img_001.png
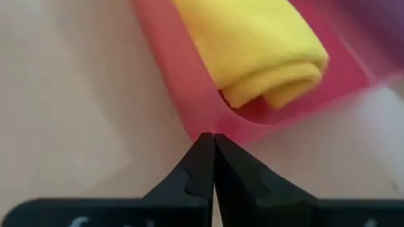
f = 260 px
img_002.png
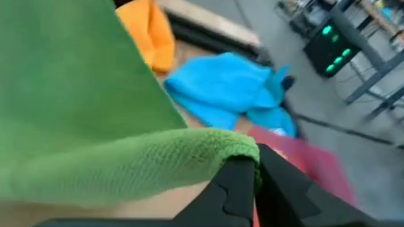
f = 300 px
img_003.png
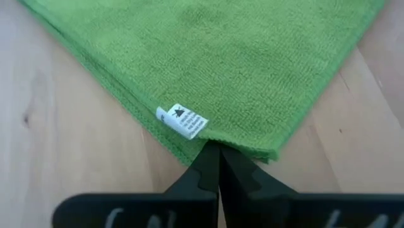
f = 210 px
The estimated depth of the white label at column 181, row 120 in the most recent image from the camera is 10.5 centimeters.
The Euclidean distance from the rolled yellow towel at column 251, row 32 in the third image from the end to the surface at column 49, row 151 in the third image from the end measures 12.4 centimeters.
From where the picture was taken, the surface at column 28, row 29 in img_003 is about 13.5 centimeters away.
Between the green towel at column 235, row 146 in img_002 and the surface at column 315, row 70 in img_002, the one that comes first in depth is the green towel at column 235, row 146 in img_002.
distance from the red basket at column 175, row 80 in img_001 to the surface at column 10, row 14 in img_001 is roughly 11.8 centimeters
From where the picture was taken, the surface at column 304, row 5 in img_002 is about 425.6 centimeters away.
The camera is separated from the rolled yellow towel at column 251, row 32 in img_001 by 13.5 centimeters.
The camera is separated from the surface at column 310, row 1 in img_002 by 421.1 centimeters.
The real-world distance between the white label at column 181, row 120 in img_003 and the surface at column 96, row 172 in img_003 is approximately 5.3 centimeters.
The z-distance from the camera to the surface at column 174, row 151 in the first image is 15.0 centimeters.
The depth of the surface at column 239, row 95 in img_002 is 53.9 centimeters.
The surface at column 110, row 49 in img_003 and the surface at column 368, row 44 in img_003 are 15.7 centimeters apart.
